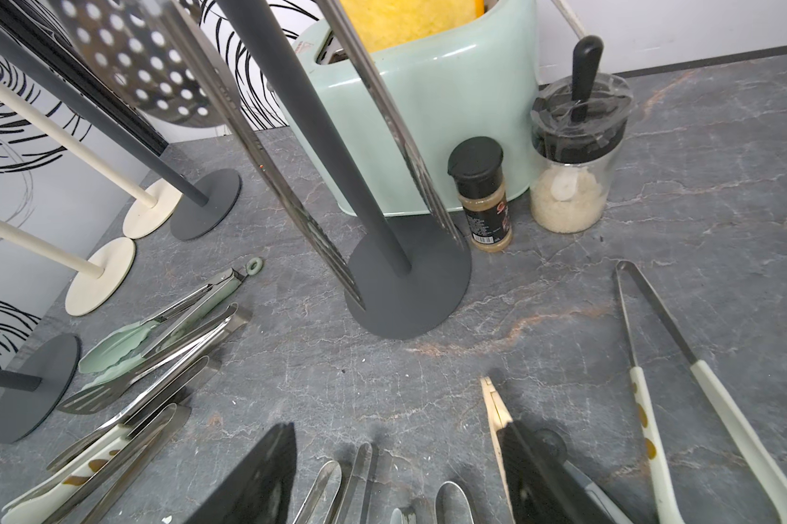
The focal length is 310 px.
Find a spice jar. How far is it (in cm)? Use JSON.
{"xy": [477, 158], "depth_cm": 23.4}
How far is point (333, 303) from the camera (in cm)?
34.7
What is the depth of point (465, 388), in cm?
26.1
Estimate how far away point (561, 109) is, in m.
0.22
